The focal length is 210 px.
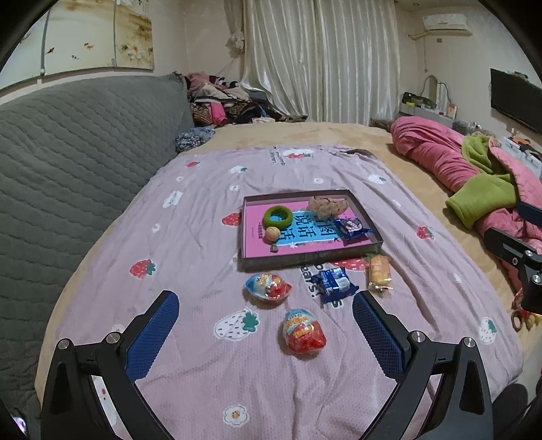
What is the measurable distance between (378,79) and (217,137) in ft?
8.301

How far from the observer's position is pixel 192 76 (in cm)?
151.1

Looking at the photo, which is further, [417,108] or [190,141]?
[417,108]

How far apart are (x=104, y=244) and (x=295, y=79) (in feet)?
8.696

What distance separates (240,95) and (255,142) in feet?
3.612

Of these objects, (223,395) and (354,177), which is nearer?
(223,395)

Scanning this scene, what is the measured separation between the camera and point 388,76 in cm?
199.3

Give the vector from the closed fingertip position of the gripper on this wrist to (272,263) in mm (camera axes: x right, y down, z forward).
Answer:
(11, 27, 276)

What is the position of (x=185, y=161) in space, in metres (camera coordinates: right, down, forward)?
(-0.381, -0.327, 0.882)

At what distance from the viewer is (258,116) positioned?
5.953ft

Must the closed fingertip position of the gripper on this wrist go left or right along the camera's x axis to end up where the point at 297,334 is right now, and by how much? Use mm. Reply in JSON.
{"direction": "right", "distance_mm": 40}

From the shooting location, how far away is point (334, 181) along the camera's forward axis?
64.3 cm

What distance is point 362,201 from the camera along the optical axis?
0.560 meters

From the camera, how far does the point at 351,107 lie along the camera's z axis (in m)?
2.328

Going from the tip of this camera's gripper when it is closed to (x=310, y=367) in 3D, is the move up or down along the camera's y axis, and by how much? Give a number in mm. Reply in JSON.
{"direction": "down", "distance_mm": 154}

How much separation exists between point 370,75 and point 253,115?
1888mm

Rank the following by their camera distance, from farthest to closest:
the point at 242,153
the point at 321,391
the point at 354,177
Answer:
the point at 242,153
the point at 354,177
the point at 321,391

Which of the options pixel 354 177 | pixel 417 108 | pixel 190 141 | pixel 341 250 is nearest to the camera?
pixel 341 250

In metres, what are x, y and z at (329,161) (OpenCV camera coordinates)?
(0.249, -0.285, 0.784)

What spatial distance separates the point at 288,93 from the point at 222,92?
97.6 cm

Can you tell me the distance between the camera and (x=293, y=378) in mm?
234

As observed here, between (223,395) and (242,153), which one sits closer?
(223,395)

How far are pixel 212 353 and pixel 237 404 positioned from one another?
0.088 metres

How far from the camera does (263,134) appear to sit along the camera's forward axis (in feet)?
4.032

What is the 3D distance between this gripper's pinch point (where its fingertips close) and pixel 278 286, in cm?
20.7

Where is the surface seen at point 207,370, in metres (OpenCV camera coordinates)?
(-0.087, 0.199, 0.245)

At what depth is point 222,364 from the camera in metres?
0.253
